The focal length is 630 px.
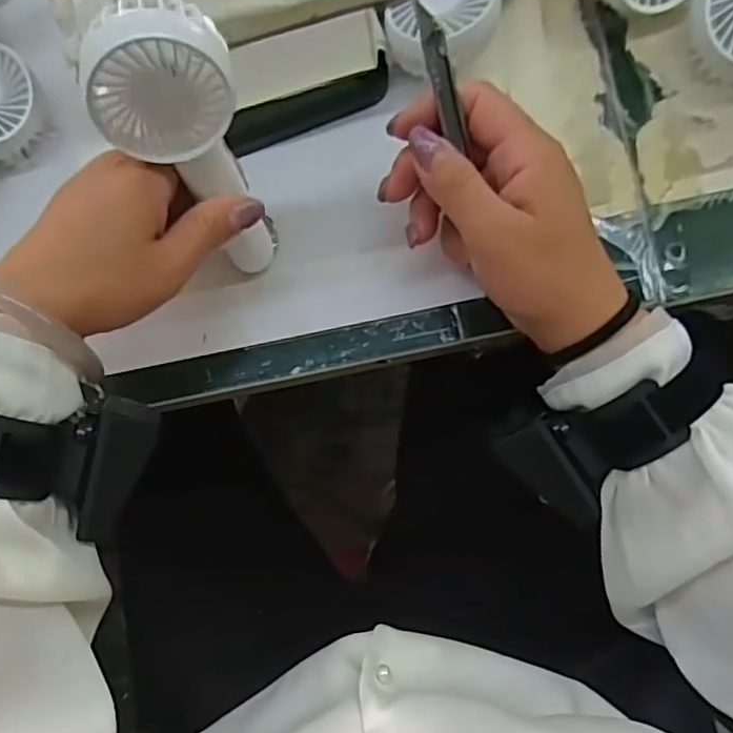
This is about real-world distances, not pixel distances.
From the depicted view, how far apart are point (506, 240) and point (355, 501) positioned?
2.722ft

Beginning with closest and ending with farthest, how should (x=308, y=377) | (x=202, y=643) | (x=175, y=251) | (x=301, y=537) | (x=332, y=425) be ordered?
(x=175, y=251), (x=308, y=377), (x=202, y=643), (x=301, y=537), (x=332, y=425)

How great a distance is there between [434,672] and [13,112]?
391 mm

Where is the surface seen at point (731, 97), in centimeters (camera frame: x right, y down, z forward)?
(18.4, -13.2, 38.7)

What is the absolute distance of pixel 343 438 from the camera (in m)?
1.093

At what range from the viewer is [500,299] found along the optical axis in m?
0.322

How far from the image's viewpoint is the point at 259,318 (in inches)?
14.80

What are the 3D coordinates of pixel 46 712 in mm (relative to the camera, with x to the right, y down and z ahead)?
(-145, 156, 246)

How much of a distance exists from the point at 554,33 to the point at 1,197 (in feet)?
1.087

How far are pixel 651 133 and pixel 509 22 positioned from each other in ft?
0.323

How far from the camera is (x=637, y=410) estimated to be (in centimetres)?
30.8

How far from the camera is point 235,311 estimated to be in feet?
1.219

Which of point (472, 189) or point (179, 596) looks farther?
point (179, 596)

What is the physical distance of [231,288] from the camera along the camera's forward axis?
371 mm

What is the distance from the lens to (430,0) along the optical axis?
0.371m

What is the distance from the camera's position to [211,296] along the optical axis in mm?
367

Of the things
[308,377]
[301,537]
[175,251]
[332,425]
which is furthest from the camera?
[332,425]

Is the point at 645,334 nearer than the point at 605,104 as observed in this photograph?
Yes

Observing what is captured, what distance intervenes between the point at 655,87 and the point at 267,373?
25.6cm

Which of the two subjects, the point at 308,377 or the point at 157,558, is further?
the point at 157,558

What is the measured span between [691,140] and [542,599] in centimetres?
32.3

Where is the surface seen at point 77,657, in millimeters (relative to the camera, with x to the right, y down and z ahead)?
(-140, 140, 269)

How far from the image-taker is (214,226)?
0.993ft
